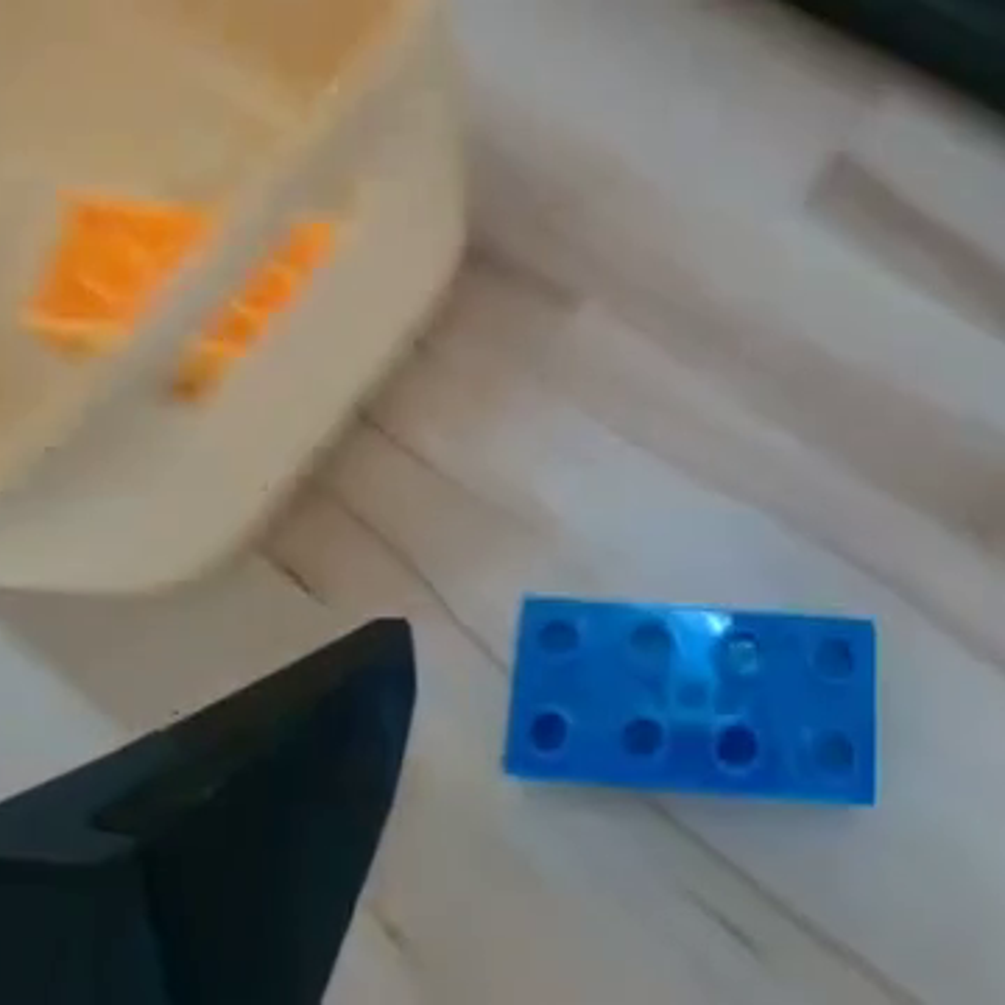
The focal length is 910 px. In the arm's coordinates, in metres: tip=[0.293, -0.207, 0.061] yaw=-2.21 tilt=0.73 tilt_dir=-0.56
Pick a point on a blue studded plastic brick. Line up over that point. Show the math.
Blue studded plastic brick: at (676, 699)
Going straight down, the gripper lands at: (720, 718)
Offset right in the picture ≈ -0.008 m
Offset up in the picture ≈ 0.004 m
Picture right, in the arm's axes = (cos(yaw), sin(yaw)) = (cos(-2.21), sin(-2.21)) = (-0.597, -0.803)
Picture up, in the arm's axes = (-sin(yaw), cos(yaw)) = (0.803, -0.597)
Move = offset right × picture right + offset up × picture up = -0.008 × (-0.597, -0.803) + 0.004 × (0.803, -0.597) = (0.008, 0.004) m
Goal = tip + move = (0.293, -0.207) + (0.008, 0.004) = (0.301, -0.203) m
Length of the move = √(0.008² + 0.004²) = 0.009 m
Already lined up (within 0.02 m)? 0.009 < 0.02, so yes
